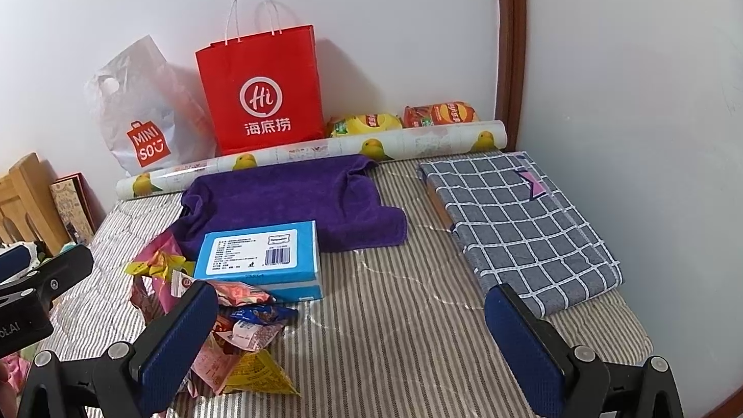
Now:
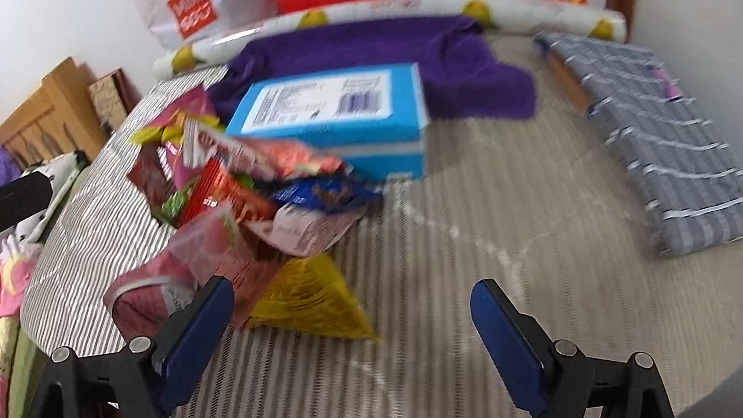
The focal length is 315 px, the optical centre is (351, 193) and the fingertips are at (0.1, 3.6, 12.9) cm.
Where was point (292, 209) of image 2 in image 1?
[243, 323]
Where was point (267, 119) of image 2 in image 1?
[221, 266]
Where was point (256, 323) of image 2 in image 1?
[229, 389]
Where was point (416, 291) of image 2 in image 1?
[319, 366]
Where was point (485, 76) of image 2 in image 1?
[366, 220]
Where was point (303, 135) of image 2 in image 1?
[245, 279]
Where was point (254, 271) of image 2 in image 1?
[224, 360]
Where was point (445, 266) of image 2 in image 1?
[335, 352]
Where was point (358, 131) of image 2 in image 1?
[278, 276]
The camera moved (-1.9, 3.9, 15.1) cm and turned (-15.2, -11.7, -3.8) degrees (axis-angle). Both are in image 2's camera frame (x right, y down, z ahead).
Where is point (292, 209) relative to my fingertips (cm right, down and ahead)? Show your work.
Match in image 1: (243, 323)
Lens distortion: too large to triangulate
Depth by eye ~ 20.8 cm
Right of the camera = (x - centre x) * depth / focal length = (292 - 351) * 20.8 / 315 = -3.9 cm
Down from the camera = (y - centre y) * depth / focal length = (209 - 193) * 20.8 / 315 = 1.1 cm
From the fingertips = (right, down, depth) - fingertips = (-3.9, 1.1, 20.8) - (0.1, 3.6, 12.9) = (-4.0, -2.5, 7.9) cm
Between the fingers? no
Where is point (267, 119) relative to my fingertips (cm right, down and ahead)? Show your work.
Match in image 1: (221, 266)
Lens distortion: too large to triangulate
Depth by eye ~ 23.3 cm
Right of the camera ~ -6.5 cm
Down from the camera ~ -5.8 cm
From the fingertips = (right, down, depth) - fingertips = (-6.5, -5.8, 23.3) - (0.1, 3.6, 12.9) = (-6.6, -9.4, 10.4) cm
Between the fingers? no
